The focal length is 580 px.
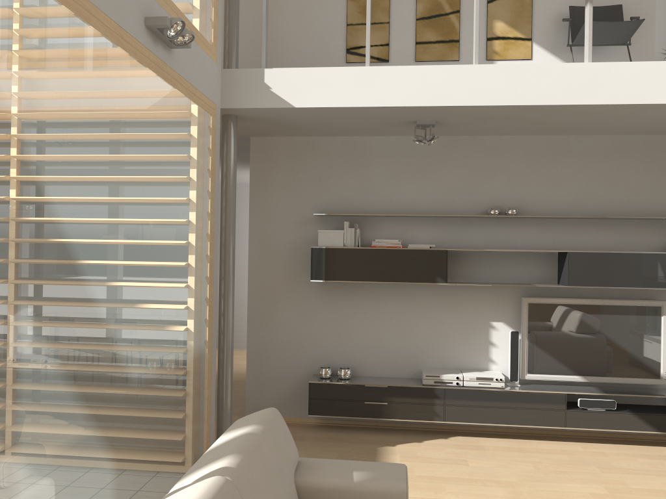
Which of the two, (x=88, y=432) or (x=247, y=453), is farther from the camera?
(x=88, y=432)

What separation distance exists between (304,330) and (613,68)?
10.9ft

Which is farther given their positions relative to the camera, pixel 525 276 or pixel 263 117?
pixel 525 276

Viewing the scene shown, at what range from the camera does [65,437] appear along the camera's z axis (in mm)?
2399

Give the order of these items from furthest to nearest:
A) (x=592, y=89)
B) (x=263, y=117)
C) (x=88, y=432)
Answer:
(x=263, y=117), (x=592, y=89), (x=88, y=432)

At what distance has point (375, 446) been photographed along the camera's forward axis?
4817 millimetres

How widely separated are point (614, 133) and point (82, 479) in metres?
4.83

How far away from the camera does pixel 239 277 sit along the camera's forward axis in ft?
30.8

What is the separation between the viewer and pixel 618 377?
5.04 m

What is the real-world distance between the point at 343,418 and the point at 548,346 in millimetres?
1966

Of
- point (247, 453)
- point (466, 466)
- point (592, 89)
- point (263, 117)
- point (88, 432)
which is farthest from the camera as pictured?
point (263, 117)

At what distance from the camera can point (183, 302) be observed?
3.71m

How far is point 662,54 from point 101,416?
6413 mm

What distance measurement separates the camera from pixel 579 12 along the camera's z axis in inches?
200

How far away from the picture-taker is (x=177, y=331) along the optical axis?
11.8ft

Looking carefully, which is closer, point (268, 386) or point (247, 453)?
point (247, 453)

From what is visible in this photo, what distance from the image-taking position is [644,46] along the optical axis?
16.8ft

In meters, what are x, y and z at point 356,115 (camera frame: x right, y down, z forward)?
(0.18, -1.06, 4.56)

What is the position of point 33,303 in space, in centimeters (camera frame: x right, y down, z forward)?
(-113, 20, 217)

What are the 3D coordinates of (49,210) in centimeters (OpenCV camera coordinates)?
(-111, -15, 226)

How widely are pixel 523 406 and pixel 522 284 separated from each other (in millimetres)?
1037

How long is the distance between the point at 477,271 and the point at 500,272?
20 cm

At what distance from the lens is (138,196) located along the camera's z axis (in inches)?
120
